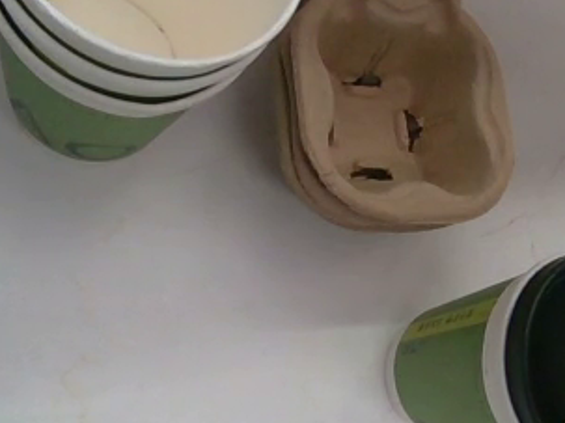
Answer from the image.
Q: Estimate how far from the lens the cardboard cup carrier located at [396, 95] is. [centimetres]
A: ~36.4 cm
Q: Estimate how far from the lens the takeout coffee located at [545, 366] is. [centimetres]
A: ~24.4 cm
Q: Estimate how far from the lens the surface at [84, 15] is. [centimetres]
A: ~30.1 cm
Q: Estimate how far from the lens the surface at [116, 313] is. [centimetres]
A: ~31.7 cm
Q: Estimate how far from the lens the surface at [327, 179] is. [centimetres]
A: ~29.3 cm
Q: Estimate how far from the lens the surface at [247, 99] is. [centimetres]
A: ~36.3 cm
